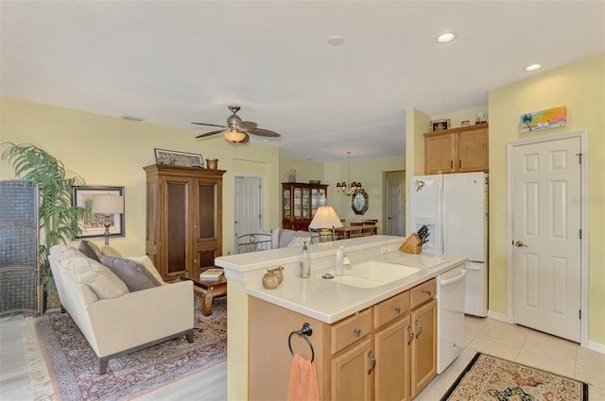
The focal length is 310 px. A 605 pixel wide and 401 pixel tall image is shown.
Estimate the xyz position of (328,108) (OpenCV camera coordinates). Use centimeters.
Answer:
(36, -127, 418)

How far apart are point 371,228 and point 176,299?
5.64 metres

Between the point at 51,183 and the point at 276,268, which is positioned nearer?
the point at 276,268

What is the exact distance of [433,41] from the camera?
246cm

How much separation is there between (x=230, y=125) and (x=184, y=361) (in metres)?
2.49

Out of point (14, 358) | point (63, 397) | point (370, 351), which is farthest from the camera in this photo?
point (14, 358)

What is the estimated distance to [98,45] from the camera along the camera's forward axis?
2492mm

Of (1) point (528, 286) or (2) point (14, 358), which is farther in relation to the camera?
(1) point (528, 286)

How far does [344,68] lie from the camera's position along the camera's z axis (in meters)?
2.95

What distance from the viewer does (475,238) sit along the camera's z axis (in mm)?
3568

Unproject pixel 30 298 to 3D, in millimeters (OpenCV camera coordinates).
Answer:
(-3216, 1163, 3623)

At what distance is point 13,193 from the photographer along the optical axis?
11.6 ft

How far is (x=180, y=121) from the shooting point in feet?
15.6

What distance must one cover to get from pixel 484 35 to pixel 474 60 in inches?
17.9

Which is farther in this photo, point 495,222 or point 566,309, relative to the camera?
point 495,222

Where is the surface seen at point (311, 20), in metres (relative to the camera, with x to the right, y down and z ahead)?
(0.06, -1.29, 2.18)

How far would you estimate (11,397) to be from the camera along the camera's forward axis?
2135mm

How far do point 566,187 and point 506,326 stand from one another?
157cm

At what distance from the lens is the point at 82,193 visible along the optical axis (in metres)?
4.23

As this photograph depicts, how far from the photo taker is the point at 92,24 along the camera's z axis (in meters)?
2.21

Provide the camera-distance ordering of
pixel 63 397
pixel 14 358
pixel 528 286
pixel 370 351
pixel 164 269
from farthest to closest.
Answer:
1. pixel 164 269
2. pixel 528 286
3. pixel 14 358
4. pixel 63 397
5. pixel 370 351

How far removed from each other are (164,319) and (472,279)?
3.33m

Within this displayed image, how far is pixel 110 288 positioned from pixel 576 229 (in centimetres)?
416
